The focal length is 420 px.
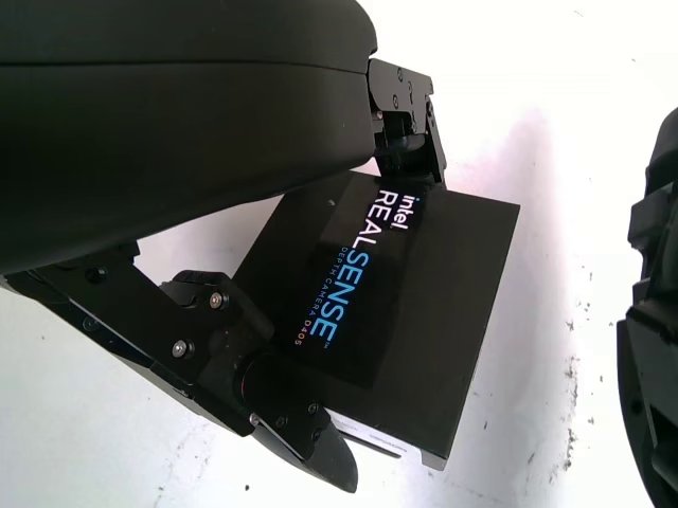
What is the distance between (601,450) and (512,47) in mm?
329

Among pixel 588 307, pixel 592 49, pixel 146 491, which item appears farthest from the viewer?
pixel 592 49

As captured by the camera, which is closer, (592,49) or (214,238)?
(214,238)

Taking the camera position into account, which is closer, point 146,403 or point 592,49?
point 146,403

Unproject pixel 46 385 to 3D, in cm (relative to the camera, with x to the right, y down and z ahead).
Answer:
(-15.2, 7.1, 21.5)

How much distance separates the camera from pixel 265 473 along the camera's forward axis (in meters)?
0.21

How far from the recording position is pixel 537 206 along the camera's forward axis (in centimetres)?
30.9

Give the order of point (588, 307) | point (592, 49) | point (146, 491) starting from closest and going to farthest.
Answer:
1. point (146, 491)
2. point (588, 307)
3. point (592, 49)

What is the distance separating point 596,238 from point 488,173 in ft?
0.31

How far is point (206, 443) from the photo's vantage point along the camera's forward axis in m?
0.21

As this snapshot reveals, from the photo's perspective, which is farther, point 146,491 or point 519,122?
point 519,122

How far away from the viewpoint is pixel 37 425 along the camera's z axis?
20.8cm

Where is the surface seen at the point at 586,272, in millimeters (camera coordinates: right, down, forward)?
(177, 16, 294)

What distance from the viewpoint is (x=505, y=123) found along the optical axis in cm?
33.5

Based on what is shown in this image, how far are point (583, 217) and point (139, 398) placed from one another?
32.2cm

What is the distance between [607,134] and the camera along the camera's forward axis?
1.137ft

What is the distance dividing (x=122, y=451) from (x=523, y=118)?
1.187ft

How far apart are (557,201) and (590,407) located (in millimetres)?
147

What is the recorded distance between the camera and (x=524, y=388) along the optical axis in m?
0.26

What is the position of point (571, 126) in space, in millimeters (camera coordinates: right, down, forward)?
(195, -104, 344)

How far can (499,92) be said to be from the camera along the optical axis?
348 mm

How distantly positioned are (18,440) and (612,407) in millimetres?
336

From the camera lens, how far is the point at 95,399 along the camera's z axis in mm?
215
